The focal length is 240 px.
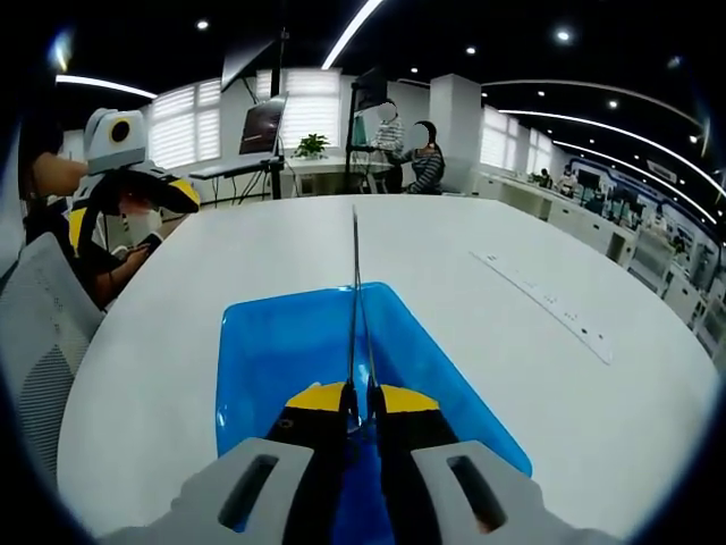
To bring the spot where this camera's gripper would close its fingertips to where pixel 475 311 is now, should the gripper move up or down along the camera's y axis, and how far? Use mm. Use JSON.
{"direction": "up", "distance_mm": 24}

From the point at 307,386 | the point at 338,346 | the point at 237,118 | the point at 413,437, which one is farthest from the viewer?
the point at 237,118

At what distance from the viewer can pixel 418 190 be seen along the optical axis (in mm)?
1937

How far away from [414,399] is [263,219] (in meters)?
0.498

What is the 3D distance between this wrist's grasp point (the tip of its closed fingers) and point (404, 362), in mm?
39

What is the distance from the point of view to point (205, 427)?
0.368 feet

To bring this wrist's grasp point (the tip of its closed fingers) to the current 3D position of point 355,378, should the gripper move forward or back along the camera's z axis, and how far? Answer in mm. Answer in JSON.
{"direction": "forward", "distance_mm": 41}

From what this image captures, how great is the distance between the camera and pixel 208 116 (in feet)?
9.223

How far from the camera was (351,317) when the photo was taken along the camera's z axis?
18.4 cm

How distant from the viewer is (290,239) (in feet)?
1.291

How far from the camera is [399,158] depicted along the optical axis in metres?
2.010

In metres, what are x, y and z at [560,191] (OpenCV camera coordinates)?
(4.305, -1.885, 3.665)

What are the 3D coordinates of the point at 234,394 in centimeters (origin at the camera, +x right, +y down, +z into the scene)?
(-6.9, 6.2, 10.3)

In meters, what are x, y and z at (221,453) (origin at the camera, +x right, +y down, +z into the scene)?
(-0.058, 0.072, 0.065)

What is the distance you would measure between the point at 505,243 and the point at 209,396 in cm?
54.1

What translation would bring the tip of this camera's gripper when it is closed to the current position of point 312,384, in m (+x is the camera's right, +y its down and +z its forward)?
(-0.041, 0.015, 0.032)

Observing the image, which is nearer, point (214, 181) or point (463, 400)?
point (463, 400)

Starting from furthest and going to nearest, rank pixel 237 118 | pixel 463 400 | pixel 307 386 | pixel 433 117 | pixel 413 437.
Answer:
pixel 433 117 → pixel 237 118 → pixel 307 386 → pixel 463 400 → pixel 413 437

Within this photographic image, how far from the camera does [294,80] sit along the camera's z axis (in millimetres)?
3031

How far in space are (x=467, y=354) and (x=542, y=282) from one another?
0.237 m

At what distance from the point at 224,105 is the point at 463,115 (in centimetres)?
418.4

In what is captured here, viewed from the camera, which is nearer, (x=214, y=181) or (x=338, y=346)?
(x=338, y=346)

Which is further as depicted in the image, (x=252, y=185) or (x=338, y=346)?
(x=252, y=185)

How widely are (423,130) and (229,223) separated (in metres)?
1.947

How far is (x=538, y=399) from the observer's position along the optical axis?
5.48 inches

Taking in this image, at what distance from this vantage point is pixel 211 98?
8.691 ft

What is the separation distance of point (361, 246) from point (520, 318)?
25.3cm
